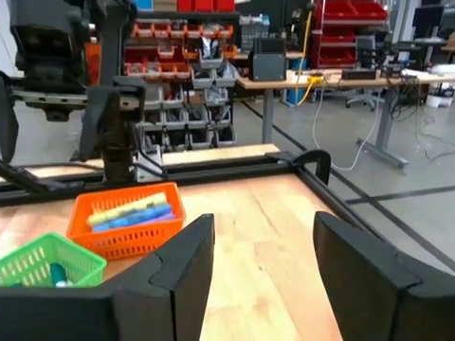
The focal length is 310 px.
The straight-line distance between the gripper tips and the orange tray at (128, 223) is thirty-six centimetres.
